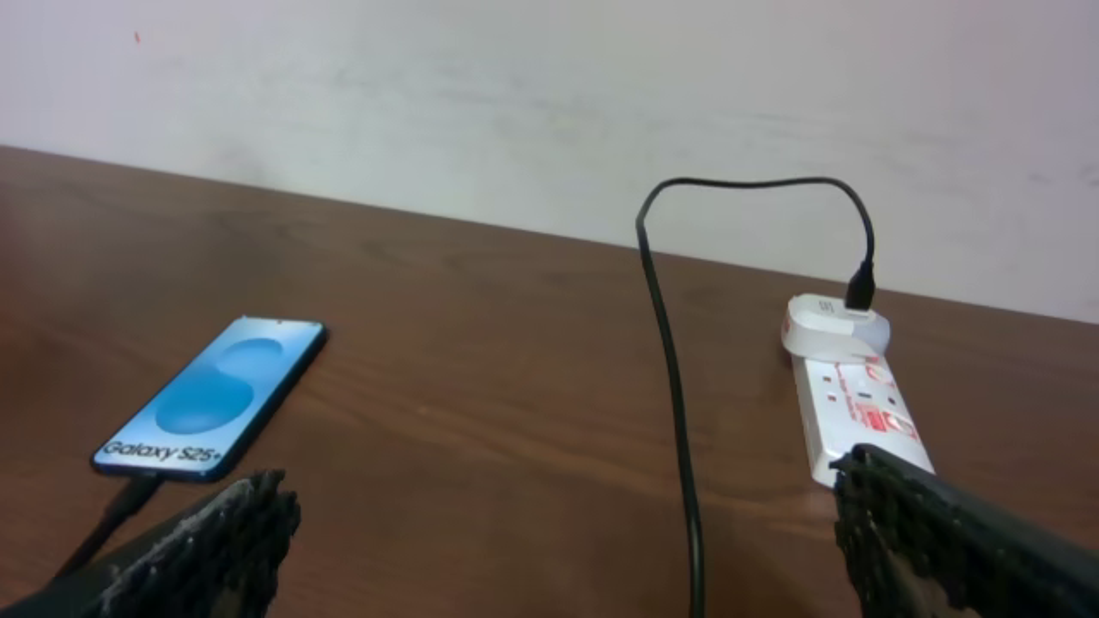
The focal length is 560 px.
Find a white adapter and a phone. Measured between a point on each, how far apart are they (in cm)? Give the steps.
White adapter: pixel (833, 335), depth ~ 39.7 cm
Phone: pixel (184, 438), depth ~ 32.1 cm
Gap in the image plane ~ 42.0 cm
Depth gap = 39.7 - 32.1 = 7.6 cm
Total distance = sqrt(gap in the image plane**2 + depth gap**2) = sqrt(42.0**2 + 7.6**2) = 42.7 cm
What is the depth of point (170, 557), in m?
0.066
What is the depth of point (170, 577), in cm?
6.6
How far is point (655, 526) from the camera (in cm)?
29.8
